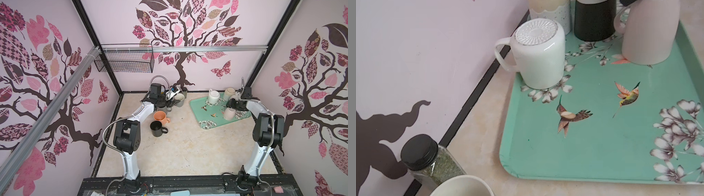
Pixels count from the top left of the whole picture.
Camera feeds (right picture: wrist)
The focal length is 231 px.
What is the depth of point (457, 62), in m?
0.477
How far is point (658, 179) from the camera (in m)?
0.293
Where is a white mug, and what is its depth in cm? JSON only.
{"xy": [538, 50], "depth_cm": 36.4}
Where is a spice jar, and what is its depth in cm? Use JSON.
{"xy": [430, 161], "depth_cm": 27.6}
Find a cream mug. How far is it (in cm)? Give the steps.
Location: (550, 5)
Endpoints: (528, 7), (570, 4)
Size in the image = sqrt((570 - 528)^2 + (7 - 4)^2) = 42 px
Physical size ≈ 8.4 cm
Depth = focal length * physical size / size in the image = 231 * 8.4 / 42 = 46.2 cm
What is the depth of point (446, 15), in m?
0.441
